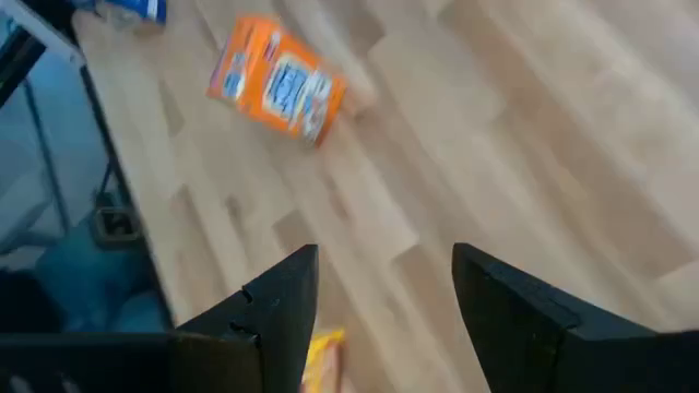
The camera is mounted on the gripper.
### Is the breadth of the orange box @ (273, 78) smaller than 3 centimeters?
No.

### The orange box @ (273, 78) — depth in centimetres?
28.9

